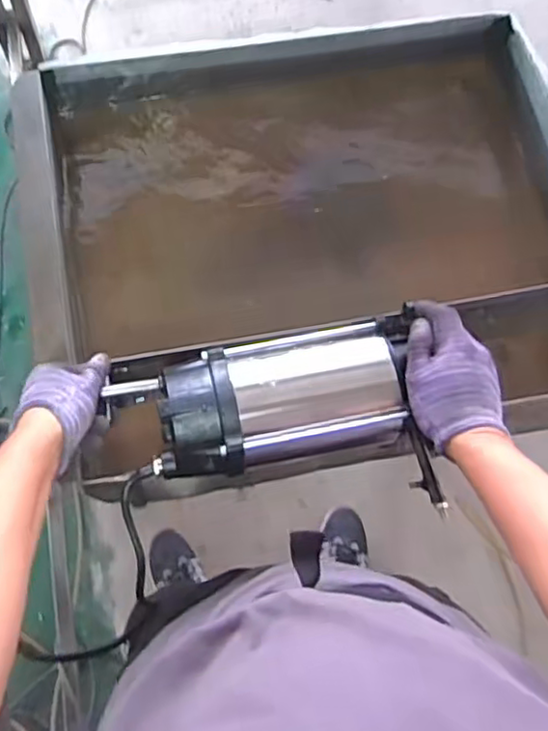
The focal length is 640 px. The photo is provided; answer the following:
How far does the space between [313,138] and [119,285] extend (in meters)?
0.375

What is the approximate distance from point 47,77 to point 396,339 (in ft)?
2.018

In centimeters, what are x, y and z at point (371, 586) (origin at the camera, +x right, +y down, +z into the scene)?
(7.5, 17.0, 54.5)

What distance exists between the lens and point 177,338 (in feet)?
3.126

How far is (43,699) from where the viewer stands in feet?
4.678

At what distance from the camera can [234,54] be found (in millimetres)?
888

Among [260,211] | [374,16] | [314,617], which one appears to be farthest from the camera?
[374,16]

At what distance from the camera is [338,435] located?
0.666 m

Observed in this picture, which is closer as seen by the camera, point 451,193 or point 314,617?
point 314,617

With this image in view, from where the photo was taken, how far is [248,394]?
24.61 inches

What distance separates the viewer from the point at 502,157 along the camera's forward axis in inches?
40.00

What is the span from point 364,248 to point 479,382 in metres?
0.430

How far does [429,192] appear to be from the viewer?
37.55 inches

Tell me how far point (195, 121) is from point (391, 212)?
0.331 metres

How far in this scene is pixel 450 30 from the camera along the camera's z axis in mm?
967

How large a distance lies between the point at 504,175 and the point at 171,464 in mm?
723

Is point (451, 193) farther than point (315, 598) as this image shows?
Yes

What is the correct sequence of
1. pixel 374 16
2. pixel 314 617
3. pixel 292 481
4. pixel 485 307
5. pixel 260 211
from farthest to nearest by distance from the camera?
pixel 374 16 → pixel 292 481 → pixel 260 211 → pixel 485 307 → pixel 314 617

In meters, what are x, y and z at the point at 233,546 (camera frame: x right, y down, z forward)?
(-0.100, 0.416, 1.584)

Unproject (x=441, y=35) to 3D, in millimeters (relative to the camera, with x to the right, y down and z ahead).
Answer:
(267, -526, 969)

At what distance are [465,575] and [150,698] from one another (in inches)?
39.81

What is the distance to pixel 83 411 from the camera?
1.992 feet

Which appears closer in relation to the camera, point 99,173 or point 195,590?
point 195,590
